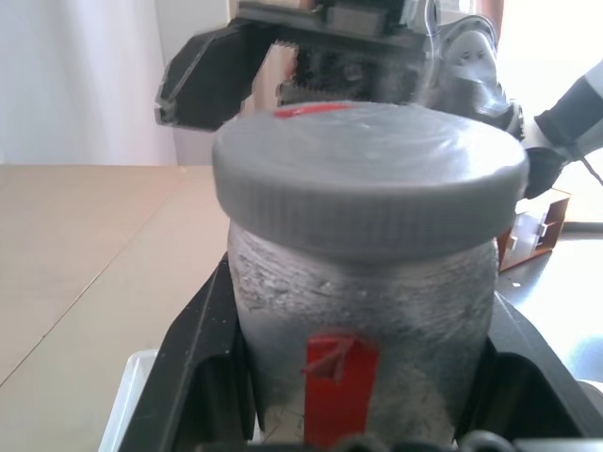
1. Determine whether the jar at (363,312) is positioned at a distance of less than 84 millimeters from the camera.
Yep
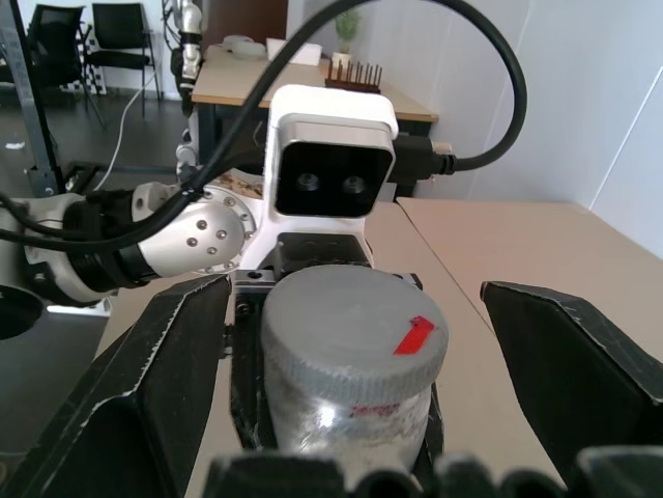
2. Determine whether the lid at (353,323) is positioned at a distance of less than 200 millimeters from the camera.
Yep
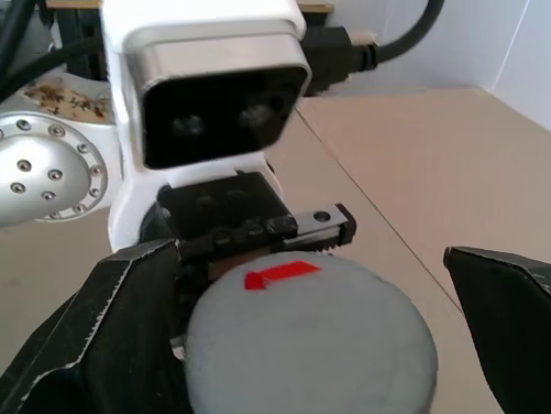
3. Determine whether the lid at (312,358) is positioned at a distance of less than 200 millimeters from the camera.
Yep
